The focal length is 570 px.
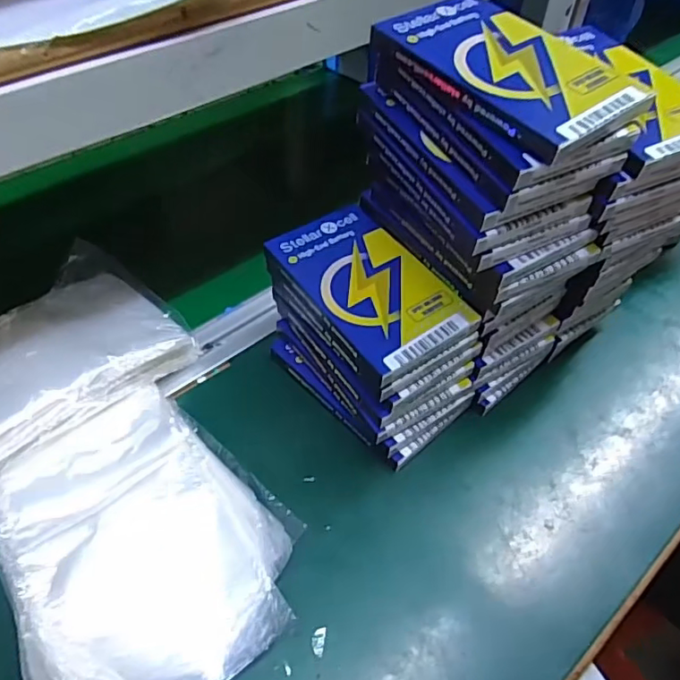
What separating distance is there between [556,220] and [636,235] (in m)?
0.074

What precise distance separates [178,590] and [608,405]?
323mm

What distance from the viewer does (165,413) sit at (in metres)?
0.384

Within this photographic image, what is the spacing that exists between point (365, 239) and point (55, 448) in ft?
0.804

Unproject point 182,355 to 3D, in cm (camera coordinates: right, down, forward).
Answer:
(-11.4, 1.1, 41.3)

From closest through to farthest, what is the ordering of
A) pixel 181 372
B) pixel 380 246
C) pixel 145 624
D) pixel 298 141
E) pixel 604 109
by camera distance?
pixel 604 109 → pixel 145 624 → pixel 380 246 → pixel 181 372 → pixel 298 141

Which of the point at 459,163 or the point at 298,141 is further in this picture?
the point at 298,141

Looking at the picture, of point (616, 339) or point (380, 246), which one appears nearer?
point (380, 246)

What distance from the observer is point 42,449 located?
0.356m

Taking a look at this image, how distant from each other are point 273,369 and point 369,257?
0.115 metres

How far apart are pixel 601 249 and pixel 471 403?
0.430 ft

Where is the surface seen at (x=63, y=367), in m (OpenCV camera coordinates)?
(-0.180, 0.018, 0.373)

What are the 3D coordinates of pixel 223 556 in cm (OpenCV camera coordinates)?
(-6.6, 12.2, 32.3)

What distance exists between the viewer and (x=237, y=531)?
33.1 cm

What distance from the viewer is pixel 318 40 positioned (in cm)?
37.4

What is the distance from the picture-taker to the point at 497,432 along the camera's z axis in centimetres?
42.4

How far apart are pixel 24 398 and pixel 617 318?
0.451 meters

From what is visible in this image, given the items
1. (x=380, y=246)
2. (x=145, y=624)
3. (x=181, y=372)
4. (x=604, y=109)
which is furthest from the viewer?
(x=181, y=372)

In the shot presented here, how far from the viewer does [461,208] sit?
302mm

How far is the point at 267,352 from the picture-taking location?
17.26 inches

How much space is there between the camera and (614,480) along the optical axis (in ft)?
1.279

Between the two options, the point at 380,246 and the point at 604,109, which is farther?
the point at 380,246

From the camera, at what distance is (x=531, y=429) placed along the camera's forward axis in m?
0.425
